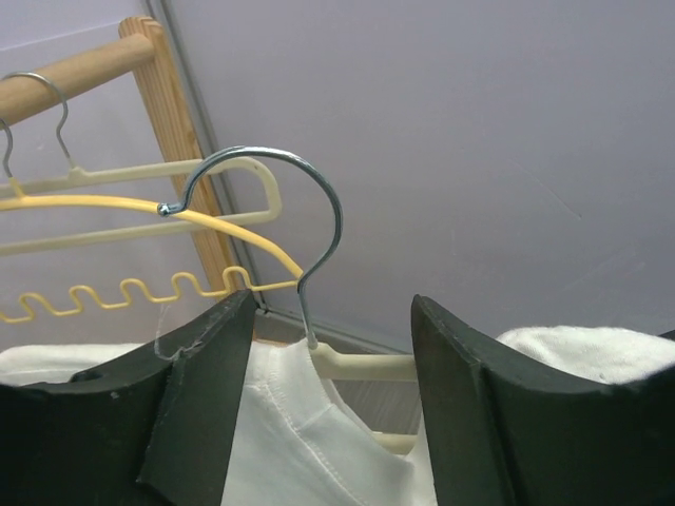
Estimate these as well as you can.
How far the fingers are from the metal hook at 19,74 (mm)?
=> Approximately 320 mm.
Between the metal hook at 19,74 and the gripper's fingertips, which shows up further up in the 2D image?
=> The metal hook at 19,74.
